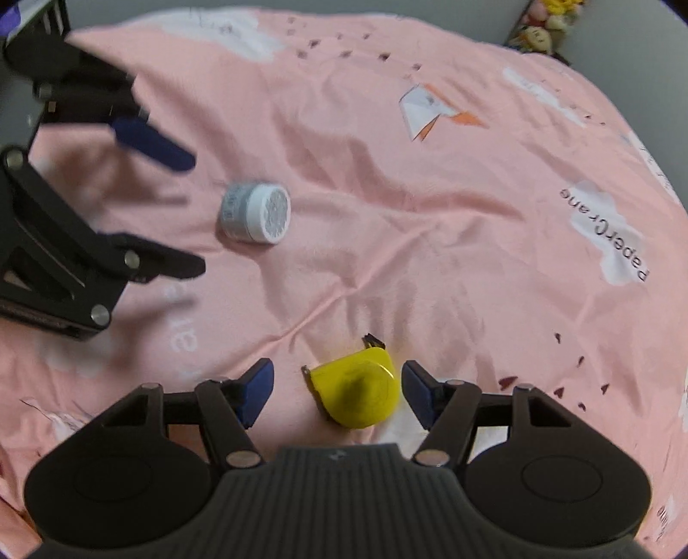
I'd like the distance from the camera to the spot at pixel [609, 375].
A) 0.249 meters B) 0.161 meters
A)

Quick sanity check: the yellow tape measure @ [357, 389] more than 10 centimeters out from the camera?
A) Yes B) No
A)

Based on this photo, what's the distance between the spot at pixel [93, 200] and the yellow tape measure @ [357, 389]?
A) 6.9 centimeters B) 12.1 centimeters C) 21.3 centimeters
C)

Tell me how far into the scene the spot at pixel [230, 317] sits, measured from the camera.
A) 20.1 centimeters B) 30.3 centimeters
A)

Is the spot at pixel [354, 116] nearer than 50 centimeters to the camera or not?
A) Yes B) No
A)

